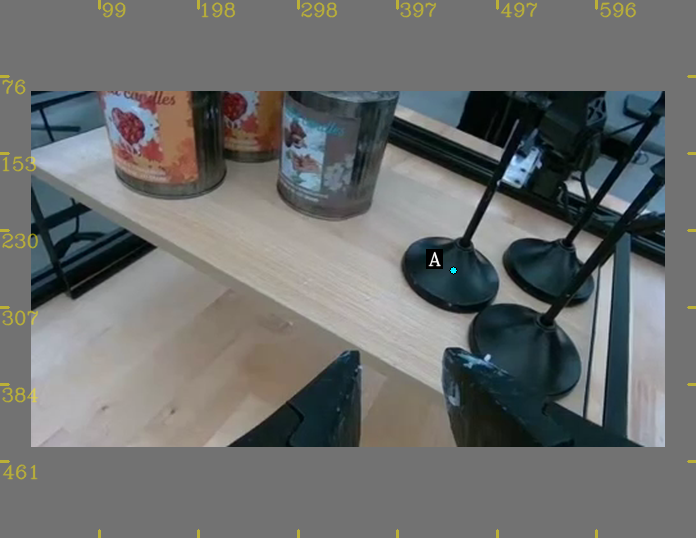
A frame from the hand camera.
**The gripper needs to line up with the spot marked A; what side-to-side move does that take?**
4.9 cm to the right

